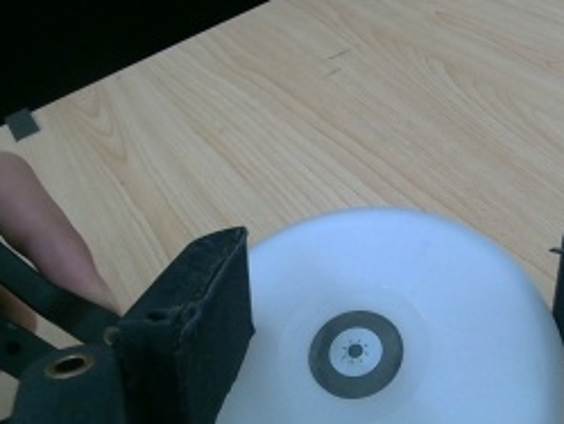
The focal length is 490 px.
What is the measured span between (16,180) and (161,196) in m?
0.204

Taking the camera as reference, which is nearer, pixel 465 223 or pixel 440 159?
pixel 465 223

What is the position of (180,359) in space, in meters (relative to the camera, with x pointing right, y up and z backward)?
(-0.013, -0.019, -0.066)

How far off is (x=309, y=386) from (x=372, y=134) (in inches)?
10.60

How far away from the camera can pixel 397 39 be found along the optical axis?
409mm

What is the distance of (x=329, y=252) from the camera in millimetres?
101

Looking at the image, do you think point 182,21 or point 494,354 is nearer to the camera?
point 494,354

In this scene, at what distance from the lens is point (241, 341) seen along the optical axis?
3.44 inches

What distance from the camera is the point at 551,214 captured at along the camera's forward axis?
0.247 meters

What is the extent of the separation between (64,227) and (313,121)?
24.5 cm

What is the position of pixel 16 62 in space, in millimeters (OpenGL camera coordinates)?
(-308, 176, -643)

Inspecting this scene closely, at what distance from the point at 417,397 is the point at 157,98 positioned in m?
0.404

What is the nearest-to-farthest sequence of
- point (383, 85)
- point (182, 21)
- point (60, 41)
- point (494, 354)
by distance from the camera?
1. point (494, 354)
2. point (383, 85)
3. point (60, 41)
4. point (182, 21)

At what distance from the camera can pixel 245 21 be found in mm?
504

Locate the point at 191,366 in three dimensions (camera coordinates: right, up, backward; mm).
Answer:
(-12, -21, -68)

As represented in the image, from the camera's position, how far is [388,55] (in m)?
0.397

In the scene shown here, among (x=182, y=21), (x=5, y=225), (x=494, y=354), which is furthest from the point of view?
(x=182, y=21)

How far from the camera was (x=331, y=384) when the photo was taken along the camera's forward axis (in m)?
0.083

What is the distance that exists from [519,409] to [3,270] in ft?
0.382

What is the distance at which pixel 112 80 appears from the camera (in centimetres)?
48.6

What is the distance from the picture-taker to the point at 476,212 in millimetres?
263
